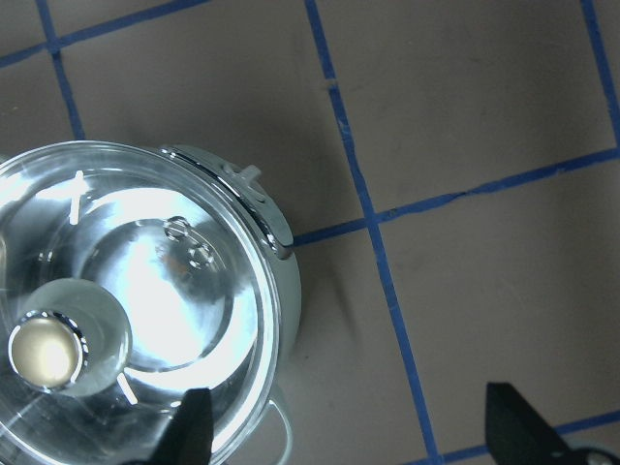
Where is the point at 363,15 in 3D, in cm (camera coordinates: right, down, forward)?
(4.7, -19.7, 40.8)

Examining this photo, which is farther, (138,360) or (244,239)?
(138,360)

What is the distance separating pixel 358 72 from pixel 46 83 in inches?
11.57

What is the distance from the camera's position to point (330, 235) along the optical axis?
16.62 inches

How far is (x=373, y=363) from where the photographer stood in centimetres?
42.8

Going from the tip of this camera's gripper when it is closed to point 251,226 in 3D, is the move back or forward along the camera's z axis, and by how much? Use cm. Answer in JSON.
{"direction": "forward", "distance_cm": 13.8}

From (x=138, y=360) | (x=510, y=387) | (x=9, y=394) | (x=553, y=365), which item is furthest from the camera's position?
(x=553, y=365)

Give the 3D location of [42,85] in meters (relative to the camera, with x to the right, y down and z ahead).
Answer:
(-0.256, -0.139, 0.425)

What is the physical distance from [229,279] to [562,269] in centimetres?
30.3

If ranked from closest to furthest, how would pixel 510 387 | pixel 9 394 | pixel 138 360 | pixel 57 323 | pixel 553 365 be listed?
pixel 510 387, pixel 57 323, pixel 9 394, pixel 138 360, pixel 553 365

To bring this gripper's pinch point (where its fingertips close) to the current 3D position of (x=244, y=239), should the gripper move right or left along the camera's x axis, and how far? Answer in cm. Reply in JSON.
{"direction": "left", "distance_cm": 5.6}

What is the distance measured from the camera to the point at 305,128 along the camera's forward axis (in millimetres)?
417

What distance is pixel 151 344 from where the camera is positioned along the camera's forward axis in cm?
39.1

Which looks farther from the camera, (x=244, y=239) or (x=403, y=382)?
(x=403, y=382)

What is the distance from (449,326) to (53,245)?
350 millimetres

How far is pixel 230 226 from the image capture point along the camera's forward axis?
0.987ft

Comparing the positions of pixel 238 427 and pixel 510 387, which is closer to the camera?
pixel 510 387

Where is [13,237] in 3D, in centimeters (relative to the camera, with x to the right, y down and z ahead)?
(-21.9, 0.4, 32.9)

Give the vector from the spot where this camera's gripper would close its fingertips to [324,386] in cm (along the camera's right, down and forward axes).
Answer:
(0.0, 8.9, 27.2)

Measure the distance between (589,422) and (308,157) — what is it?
0.364m

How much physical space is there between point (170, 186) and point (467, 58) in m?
0.286

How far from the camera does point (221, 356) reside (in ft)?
1.249

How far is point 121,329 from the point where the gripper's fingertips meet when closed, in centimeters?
15.9

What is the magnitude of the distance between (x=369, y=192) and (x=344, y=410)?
0.687 ft

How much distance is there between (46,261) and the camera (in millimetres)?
362

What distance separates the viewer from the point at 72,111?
42.6 cm

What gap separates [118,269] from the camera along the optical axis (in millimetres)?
386
